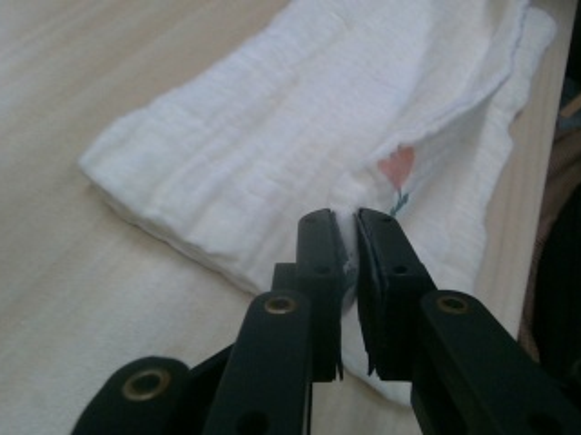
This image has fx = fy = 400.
more remote of the towel at 285,144 and the surface at 293,280 ... The towel at 285,144.
the surface at 140,142 distance from viewpoint ... 13 centimeters.
camera range to the surface at 80,383 ... 11 centimeters.
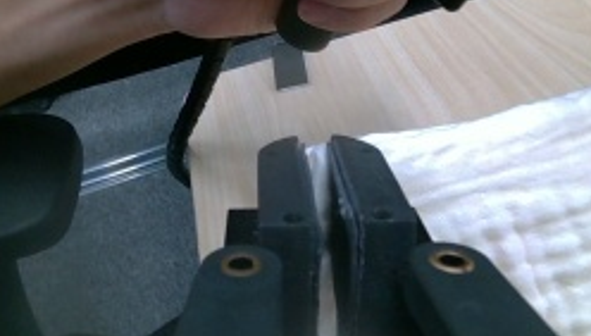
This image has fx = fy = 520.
more remote of the surface at 94,41 and the surface at 34,263 ... The surface at 34,263.
the surface at 406,218 distance from viewpoint ... 8 centimeters.
camera range to the surface at 246,148 ... 30 centimeters.
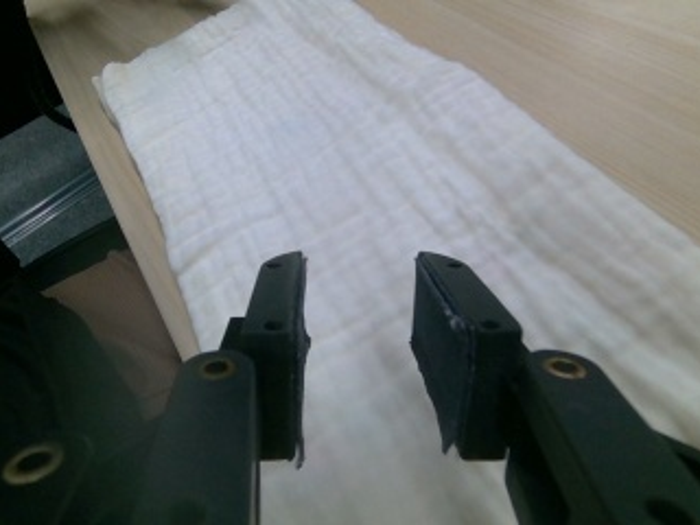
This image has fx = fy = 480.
more remote of the surface at 224,25 and the surface at 386,302 ... The surface at 224,25.
the surface at 176,73 distance from viewpoint ... 26 centimeters.
camera range to the towel at 425,219 ... 17 centimeters.
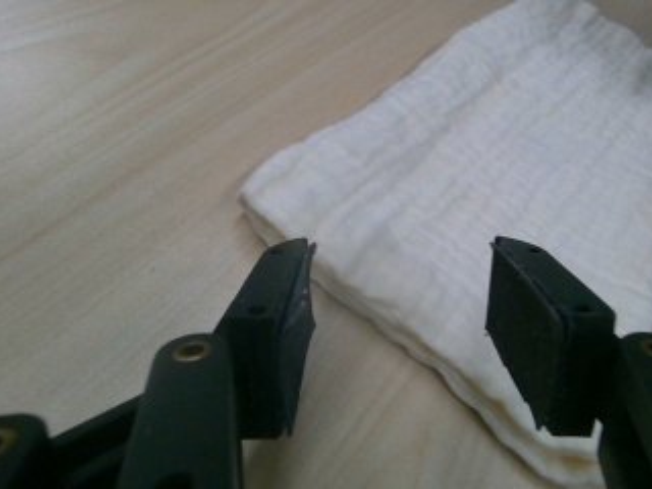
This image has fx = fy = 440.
more remote of the surface at 100,384 and the towel at 520,204 ... The towel at 520,204.
the surface at 274,41 distance from viewpoint ... 20 centimeters.
camera range to the surface at 137,117 ... 16 centimeters.
